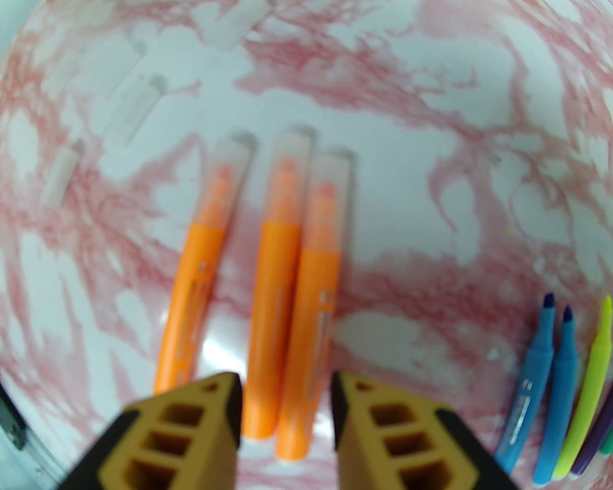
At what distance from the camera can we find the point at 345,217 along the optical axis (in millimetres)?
125

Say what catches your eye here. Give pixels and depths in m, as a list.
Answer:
- translucent pen cap (289,172): 0.131 m

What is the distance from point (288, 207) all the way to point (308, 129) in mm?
35

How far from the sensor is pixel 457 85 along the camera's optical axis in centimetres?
12.0

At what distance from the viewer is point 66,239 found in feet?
0.50

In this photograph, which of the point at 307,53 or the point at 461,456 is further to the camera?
the point at 307,53

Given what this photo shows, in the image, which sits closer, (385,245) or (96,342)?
(385,245)

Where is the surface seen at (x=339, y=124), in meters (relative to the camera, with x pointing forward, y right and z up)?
(0.129, 0.022, 0.045)

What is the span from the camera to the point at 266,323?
11.7 centimetres

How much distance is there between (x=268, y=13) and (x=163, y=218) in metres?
0.12

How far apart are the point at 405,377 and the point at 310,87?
0.13 metres

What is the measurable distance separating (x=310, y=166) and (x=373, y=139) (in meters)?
0.03

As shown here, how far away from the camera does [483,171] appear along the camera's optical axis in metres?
0.12

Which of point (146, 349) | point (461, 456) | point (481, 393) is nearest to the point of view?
point (461, 456)

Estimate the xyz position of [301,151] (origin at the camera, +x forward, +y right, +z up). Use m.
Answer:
(0.131, 0.006, 0.033)

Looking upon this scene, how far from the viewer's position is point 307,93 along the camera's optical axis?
0.13 metres

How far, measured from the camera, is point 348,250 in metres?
0.12

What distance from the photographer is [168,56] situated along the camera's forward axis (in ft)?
0.48
